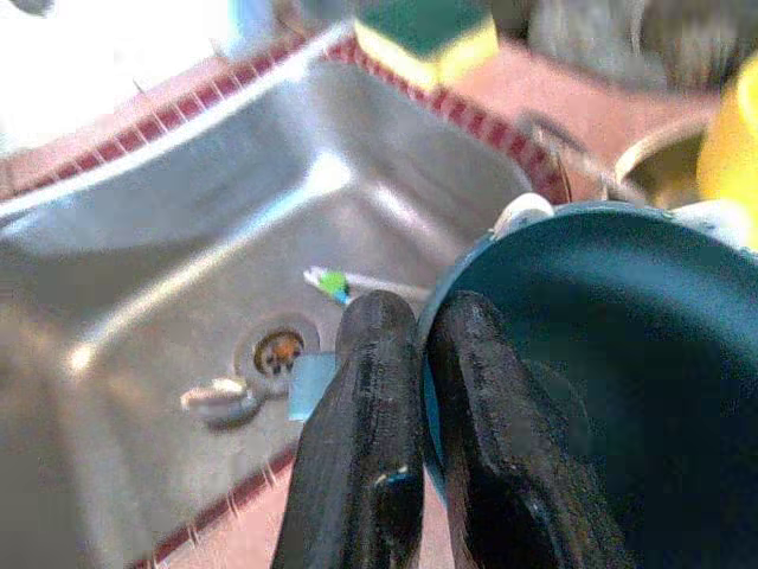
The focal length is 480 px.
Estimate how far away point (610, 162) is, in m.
0.27
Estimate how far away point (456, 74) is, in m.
0.35
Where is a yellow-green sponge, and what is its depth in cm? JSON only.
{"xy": [430, 42], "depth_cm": 34.4}
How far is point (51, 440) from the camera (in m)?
0.39
